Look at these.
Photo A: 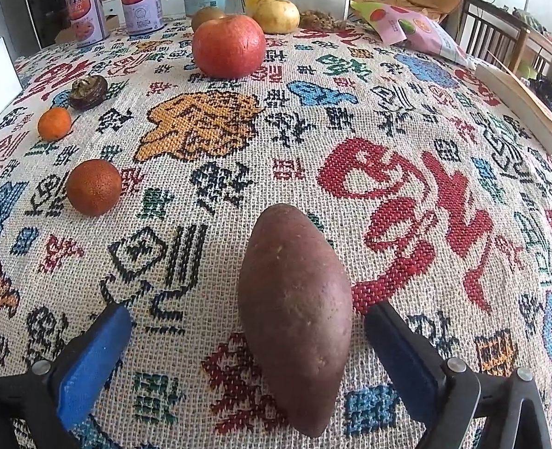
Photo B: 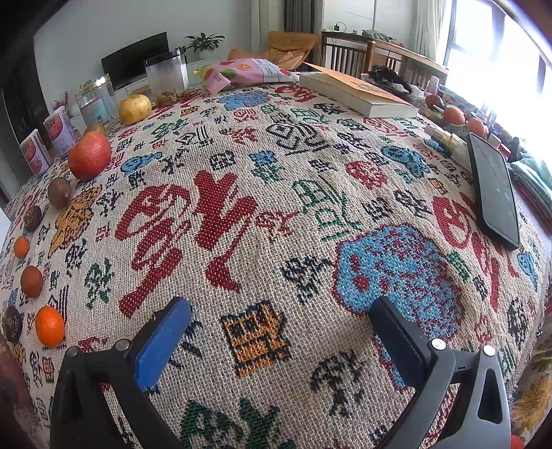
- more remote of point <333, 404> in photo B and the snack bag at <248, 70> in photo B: The snack bag at <248, 70> in photo B.
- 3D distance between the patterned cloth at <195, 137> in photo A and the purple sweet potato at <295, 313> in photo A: 14.1 cm.
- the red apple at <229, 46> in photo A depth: 19.8 cm.
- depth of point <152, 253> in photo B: 13.0 cm.
